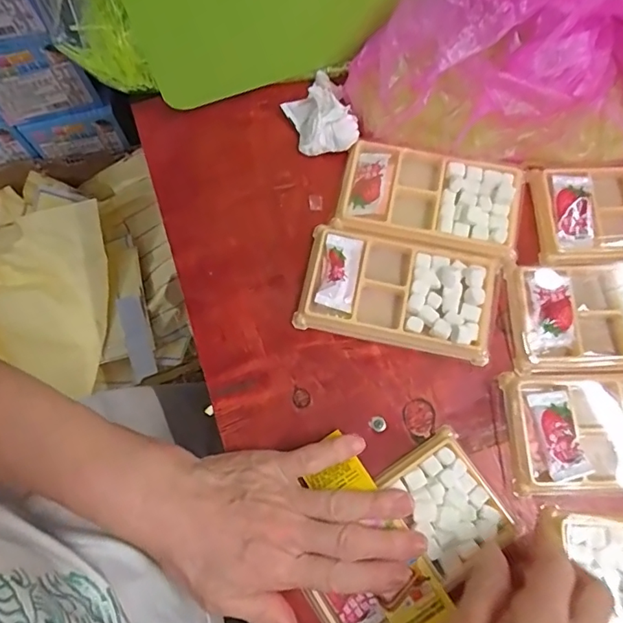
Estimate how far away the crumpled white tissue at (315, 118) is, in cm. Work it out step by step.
Edges: (317, 71), (354, 144)
Actual size: about 6.5 cm
Size in pixels = sqrt((354 - 317)^2 + (144 - 71)^2) = 82 px
Focal length: about 510 px
Distance from the camera = focal length * actual size / size in pixels = 510 * 6.5 / 82 = 40.4 cm
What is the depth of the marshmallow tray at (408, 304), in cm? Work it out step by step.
Edges: (305, 276), (492, 314)
Actual size: about 13.8 cm
Size in pixels = sqrt((492 - 305)^2 + (314 - 276)^2) = 191 px
Distance from the camera = focal length * actual size / size in pixels = 510 * 13.8 / 191 = 36.8 cm
